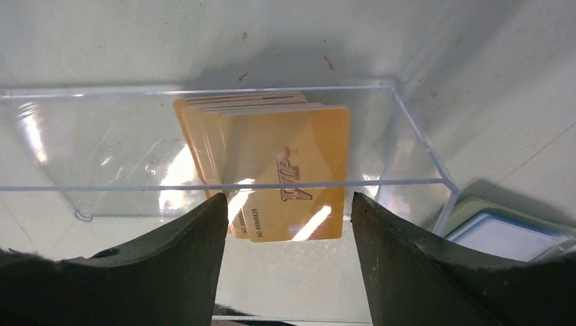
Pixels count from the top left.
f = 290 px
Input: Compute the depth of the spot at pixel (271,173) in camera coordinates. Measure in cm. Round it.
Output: Roughly 14 centimeters.
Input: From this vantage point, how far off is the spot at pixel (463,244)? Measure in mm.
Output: It's about 183 millimeters away.
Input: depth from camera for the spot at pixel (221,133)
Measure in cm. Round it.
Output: Close to 13 centimeters.
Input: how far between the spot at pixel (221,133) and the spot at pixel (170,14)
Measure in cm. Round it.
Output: That's roughly 5 centimeters.
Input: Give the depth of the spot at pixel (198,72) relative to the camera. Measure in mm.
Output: Estimated at 127 millimeters.
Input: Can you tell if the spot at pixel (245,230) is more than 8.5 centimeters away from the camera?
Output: yep
